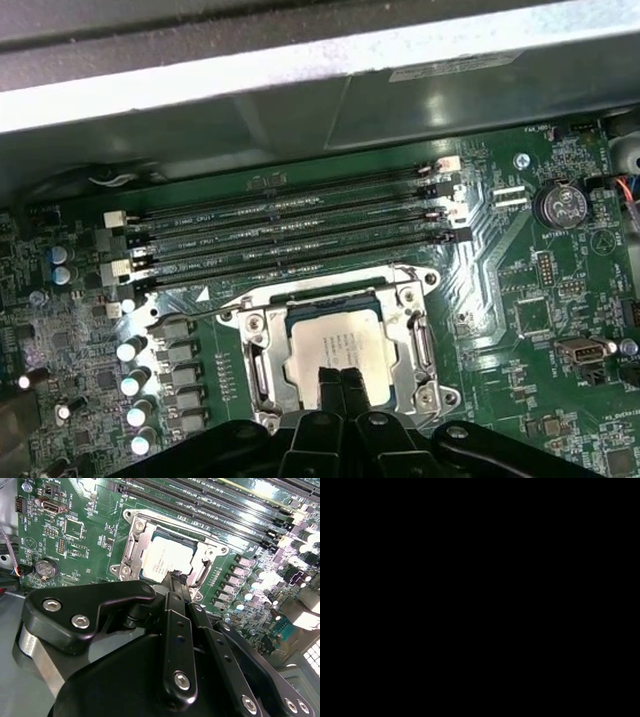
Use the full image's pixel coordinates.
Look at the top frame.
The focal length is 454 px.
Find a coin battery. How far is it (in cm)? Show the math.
Position in the image: (561, 206)
Edge pixels: (534, 206), (587, 206)
Size in the image = 587 - 534 = 53 px
True size: about 2.4 cm
Depth = focal length * true size / size in the image = 454 * 2.4 / 53 = 20.6 cm
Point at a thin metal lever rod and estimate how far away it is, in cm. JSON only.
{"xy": [418, 336], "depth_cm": 20.1}
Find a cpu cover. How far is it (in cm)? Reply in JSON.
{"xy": [254, 355], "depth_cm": 20.2}
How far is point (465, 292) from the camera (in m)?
0.21
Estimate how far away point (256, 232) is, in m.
0.20
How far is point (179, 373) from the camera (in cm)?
19.6
